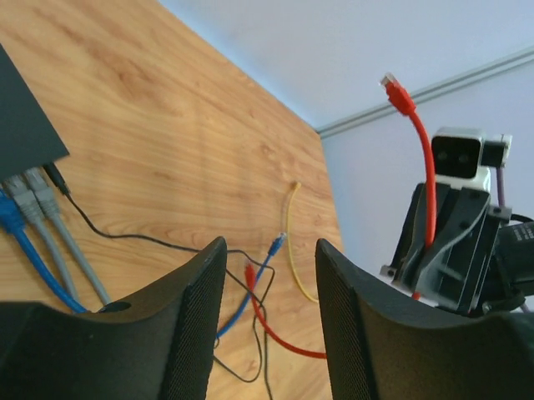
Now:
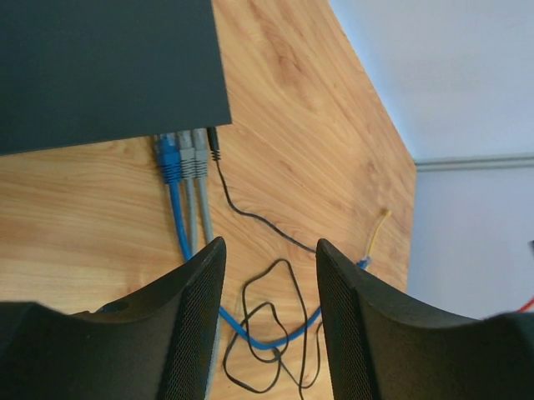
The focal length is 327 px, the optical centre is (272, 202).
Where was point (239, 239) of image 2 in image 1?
[127, 260]
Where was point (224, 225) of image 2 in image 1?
[103, 252]
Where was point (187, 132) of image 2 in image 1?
[16, 177]
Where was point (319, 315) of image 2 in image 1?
[249, 302]
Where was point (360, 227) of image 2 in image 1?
[270, 207]
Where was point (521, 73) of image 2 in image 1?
[365, 29]
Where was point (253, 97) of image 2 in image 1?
[98, 120]
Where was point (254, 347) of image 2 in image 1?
hidden
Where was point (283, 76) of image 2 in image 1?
[130, 91]
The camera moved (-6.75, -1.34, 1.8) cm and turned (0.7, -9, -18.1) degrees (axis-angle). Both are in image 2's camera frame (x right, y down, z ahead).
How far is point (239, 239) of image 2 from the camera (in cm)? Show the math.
Match in image 1: (127, 260)
Lens distortion: small
Corrected for the turn = (127, 260) rotated by (-0.7, 9, 18.1) degrees = (173, 223)
Disparity in x = 173 - 239 = -66 px
Pixels from centre = 173 - 272 = -99 px
Depth = (focal length * move right - pixels from centre * move ahead) / disparity = (327 * (-6.75) - (-99) * 1.8) / (-66) = (-2207.25 - (-178.2)) / (-66) = -2029.05 / (-66) = 30.7 cm
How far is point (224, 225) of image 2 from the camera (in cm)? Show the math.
Match in image 1: (103, 252)
Lens distortion: small
Corrected for the turn = (103, 252) rotated by (-0.7, 9, 18.1) degrees = (156, 209)
Disparity in x = 156 - 224 = -68 px
Pixels from centre = 156 - 272 = -116 px
Depth = (focal length * move right - pixels from centre * move ahead) / disparity = (327 * (-6.75) - (-116) * 1.8) / (-68) = (-2207.25 - (-208.8)) / (-68) = -1998.45 / (-68) = 29.4 cm
